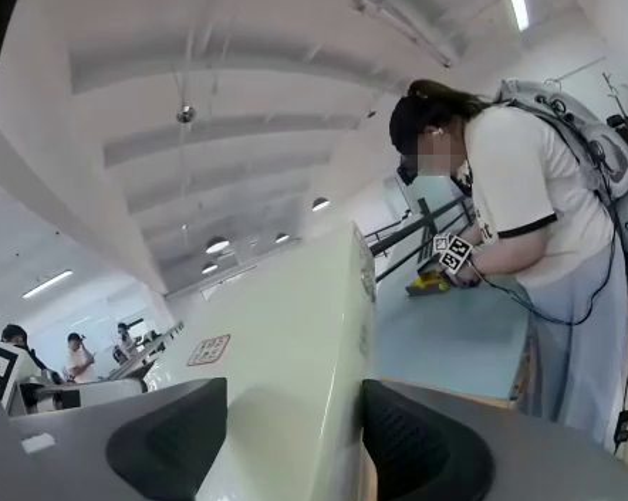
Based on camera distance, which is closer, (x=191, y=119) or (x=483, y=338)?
(x=483, y=338)

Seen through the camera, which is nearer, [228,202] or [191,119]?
[191,119]

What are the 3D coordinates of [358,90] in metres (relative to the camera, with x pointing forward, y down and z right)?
(3.821, -3.203, 0.940)

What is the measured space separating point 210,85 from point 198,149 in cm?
132.6

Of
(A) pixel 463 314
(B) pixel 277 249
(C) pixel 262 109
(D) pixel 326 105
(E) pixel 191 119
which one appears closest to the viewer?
(A) pixel 463 314

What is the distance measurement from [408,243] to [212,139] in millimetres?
4057

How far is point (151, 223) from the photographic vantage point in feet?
13.67

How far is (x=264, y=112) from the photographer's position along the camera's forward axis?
339.6 centimetres

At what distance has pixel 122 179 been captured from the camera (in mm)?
2717

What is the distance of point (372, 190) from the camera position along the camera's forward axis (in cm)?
599.3

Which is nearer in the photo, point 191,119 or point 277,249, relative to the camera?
point 191,119

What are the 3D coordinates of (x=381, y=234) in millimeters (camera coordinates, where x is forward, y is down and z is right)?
(6240, -471, 1975)

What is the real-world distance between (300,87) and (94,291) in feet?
20.04

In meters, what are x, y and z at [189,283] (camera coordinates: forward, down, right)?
(6.456, 1.049, -4.176)

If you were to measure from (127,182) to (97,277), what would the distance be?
267.4 cm

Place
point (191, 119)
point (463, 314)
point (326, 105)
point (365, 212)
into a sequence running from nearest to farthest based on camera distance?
point (463, 314), point (191, 119), point (326, 105), point (365, 212)

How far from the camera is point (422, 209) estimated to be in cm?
469.2

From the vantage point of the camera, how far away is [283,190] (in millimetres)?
6715

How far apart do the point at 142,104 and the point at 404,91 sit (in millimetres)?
4987

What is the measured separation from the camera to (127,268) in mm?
2707

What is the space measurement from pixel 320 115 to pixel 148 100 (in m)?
3.27

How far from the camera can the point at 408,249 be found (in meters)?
4.11

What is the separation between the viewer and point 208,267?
6.52 m
